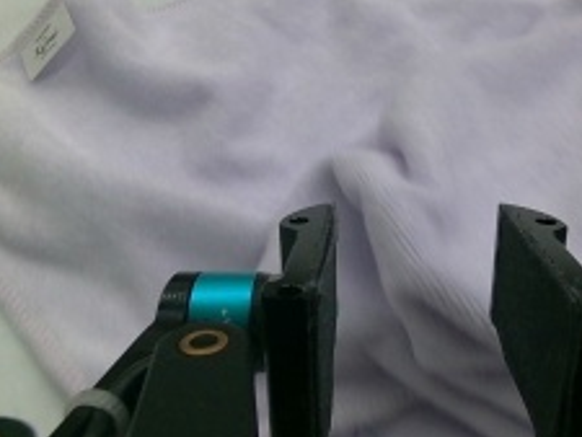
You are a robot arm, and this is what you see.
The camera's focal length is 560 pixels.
- How far back from the lens is point (x=285, y=412)?
- Around 7.7 centimetres.
- I'm trying to figure out if point (x=203, y=153) or point (x=278, y=306) is closer to the camera. Which?
- Point (x=278, y=306) is closest.
- Depth estimate for the small white label near (x=47, y=40), please.
- The small white label near (x=47, y=40) sits about 24.5 centimetres away.
